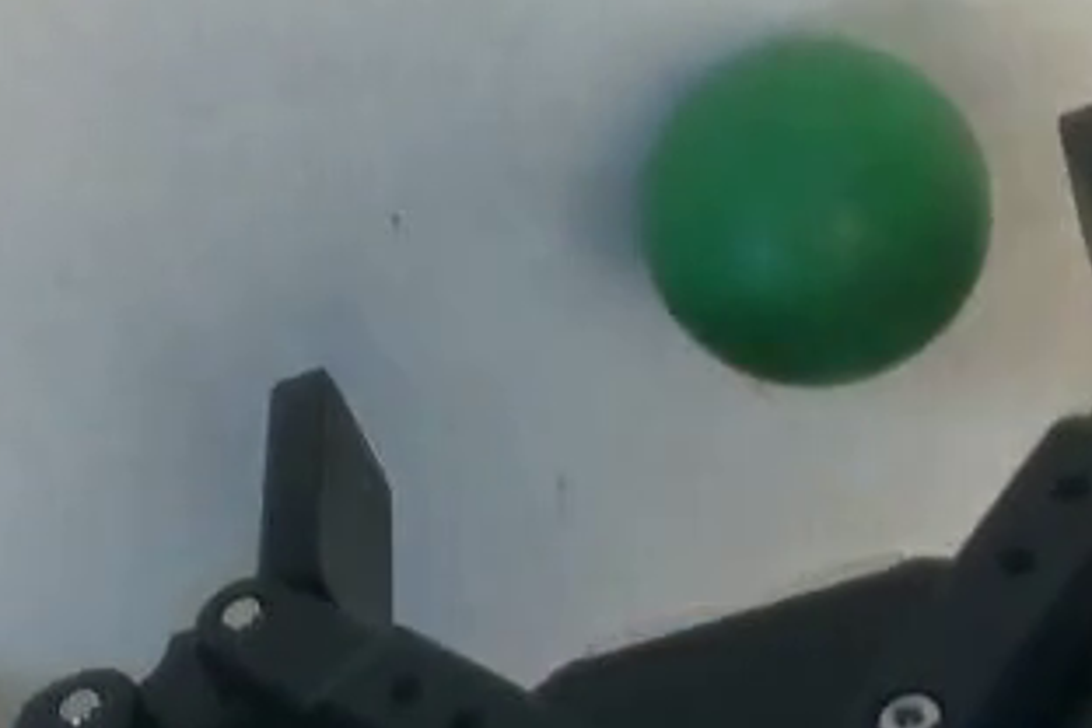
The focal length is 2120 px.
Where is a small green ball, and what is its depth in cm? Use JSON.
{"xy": [817, 197], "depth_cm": 24.8}
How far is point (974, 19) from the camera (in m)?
0.274
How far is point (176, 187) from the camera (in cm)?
29.9
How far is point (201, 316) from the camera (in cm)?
31.3
